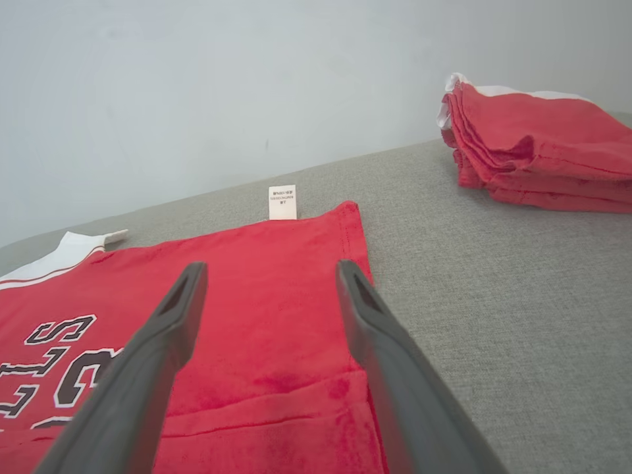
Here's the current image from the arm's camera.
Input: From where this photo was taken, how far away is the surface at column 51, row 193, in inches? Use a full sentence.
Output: The range from the camera to the surface at column 51, row 193 is 25.4 inches.
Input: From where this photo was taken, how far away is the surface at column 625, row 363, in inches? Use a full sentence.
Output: The range from the camera to the surface at column 625, row 363 is 6.0 inches.
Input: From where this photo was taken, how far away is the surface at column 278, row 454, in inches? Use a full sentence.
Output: The range from the camera to the surface at column 278, row 454 is 5.5 inches.
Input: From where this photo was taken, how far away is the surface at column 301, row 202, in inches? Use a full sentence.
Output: The range from the camera to the surface at column 301, row 202 is 13.5 inches.
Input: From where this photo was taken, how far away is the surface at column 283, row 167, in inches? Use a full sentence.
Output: The range from the camera to the surface at column 283, row 167 is 24.2 inches.
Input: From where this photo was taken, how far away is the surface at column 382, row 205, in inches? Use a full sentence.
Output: The range from the camera to the surface at column 382, row 205 is 11.8 inches.
